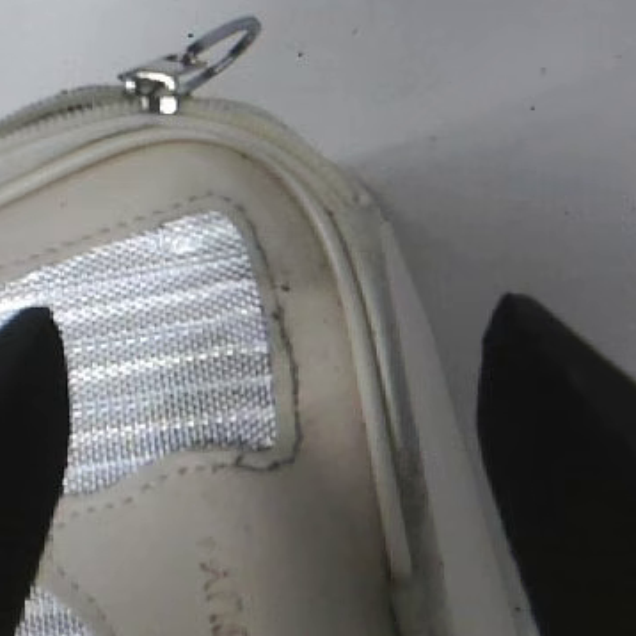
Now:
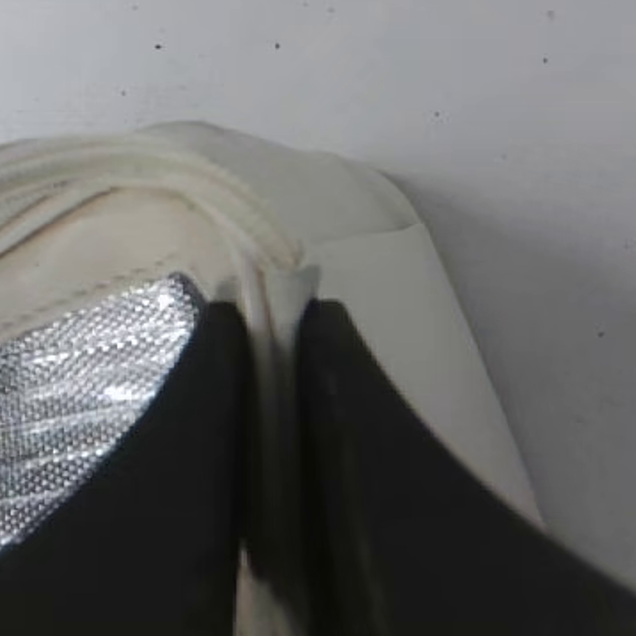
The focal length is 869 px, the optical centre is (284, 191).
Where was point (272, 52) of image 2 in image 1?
[295, 59]
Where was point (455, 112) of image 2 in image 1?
[449, 139]
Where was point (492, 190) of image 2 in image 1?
[470, 212]
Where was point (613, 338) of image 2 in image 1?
hidden
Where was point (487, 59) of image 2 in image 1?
[483, 98]
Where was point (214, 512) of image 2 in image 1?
on the gripper
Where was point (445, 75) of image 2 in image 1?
[445, 106]
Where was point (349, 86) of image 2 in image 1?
[358, 101]
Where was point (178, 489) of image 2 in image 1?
on the gripper
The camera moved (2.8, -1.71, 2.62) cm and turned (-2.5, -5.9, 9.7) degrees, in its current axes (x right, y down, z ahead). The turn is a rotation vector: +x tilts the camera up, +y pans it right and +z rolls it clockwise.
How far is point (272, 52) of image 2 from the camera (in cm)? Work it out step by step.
Same point in image 1: (295, 59)
Lens distortion: small
Corrected for the turn = (295, 59) rotated by (2.5, 5.9, -9.7) degrees = (359, 12)
Parallax in x = 359 - 272 = 87 px
Pixels from centre = 359 - 284 = 75 px
Depth = (focal length × move right - pixels from centre × move ahead) / parallax = (869 × 2.8 - 75 × 2.62) / 87 = (2433.2 - 196.5) / 87 = 2236.7 / 87 = 25.7 cm
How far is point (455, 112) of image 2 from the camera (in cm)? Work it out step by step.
Same point in image 1: (449, 139)
Lens distortion: small
Corrected for the turn = (449, 139) rotated by (2.5, 5.9, -9.7) degrees = (530, 64)
Parallax in x = 530 - 455 = 75 px
Pixels from centre = 530 - 284 = 246 px
Depth = (focal length × move right - pixels from centre × move ahead) / parallax = (869 × 2.8 - 246 × 2.62) / 75 = (2433.2 - 644.52) / 75 = 1788.68 / 75 = 23.8 cm
